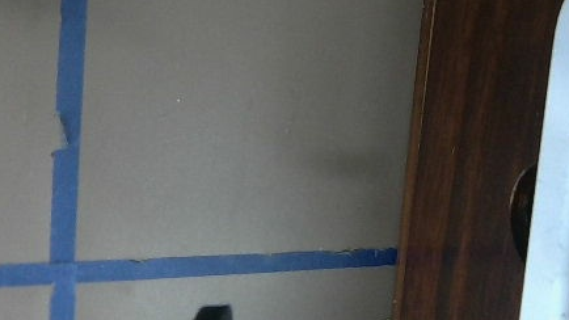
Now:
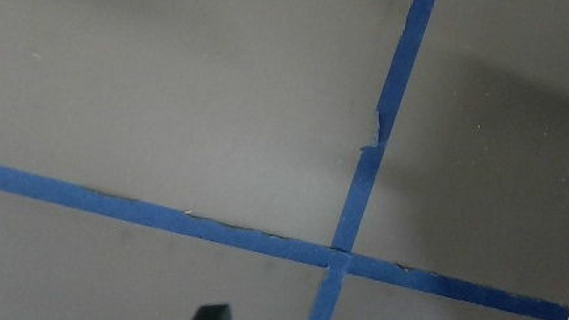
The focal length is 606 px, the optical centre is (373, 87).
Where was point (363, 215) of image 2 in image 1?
[77, 221]
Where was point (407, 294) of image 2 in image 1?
[151, 286]
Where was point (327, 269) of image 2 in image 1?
[52, 285]
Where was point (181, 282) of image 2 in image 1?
out of view
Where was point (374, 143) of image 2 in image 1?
[65, 145]
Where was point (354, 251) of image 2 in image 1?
[78, 259]
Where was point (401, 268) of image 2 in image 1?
[137, 262]
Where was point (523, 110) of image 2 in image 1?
[222, 74]
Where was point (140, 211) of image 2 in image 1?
out of view
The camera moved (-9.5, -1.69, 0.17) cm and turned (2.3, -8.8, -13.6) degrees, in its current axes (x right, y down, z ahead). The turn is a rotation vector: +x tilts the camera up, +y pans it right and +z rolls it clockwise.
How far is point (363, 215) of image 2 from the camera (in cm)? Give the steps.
In image 1: (77, 221)
Lens distortion: small
With the camera's turn undone = (77, 221) rotated by (-2.3, 8.8, 13.6) degrees = (159, 178)
Parallax in x = 159 - 363 = -204 px
Pixels from centre = 159 - 373 = -214 px
Depth = (focal length * move right - pixels from centre * move ahead) / parallax = (606 * (-9.5) - (-214) * 0.17) / (-204) = (-5757 - (-36.38)) / (-204) = -5720.62 / (-204) = 28.0 cm
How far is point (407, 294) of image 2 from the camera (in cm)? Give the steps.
In image 1: (151, 286)
Lens distortion: small
With the camera's turn undone = (151, 286) rotated by (-2.3, 8.8, 13.6) degrees = (208, 258)
Parallax in x = 208 - 407 = -199 px
Pixels from centre = 208 - 373 = -165 px
Depth = (focal length * move right - pixels from centre * move ahead) / parallax = (606 * (-9.5) - (-165) * 0.17) / (-199) = (-5757 - (-28.05)) / (-199) = -5728.95 / (-199) = 28.8 cm
